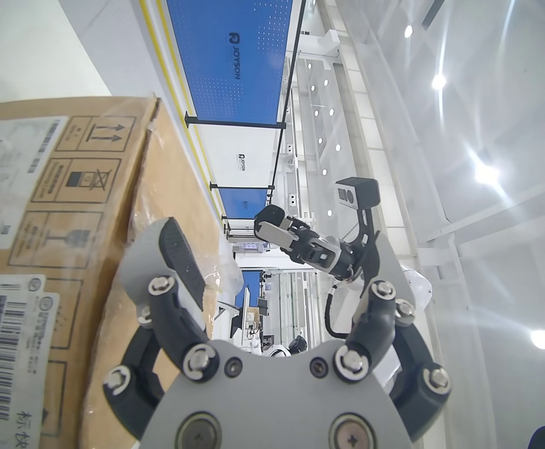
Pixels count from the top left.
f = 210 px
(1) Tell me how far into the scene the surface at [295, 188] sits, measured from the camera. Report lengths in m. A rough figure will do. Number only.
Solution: 9.2
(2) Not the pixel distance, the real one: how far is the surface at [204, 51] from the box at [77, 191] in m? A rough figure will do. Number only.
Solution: 2.2
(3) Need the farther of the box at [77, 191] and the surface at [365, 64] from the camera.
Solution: surface at [365, 64]
